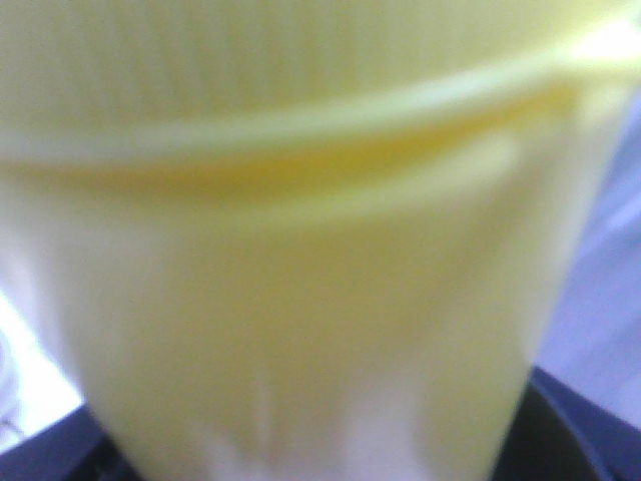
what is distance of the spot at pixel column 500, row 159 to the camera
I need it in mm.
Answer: 292 millimeters
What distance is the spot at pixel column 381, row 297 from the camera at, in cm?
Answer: 13.4 centimeters
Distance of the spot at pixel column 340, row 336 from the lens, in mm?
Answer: 118 millimeters
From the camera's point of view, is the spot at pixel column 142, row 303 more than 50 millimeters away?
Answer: yes
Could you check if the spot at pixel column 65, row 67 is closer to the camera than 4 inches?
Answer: no
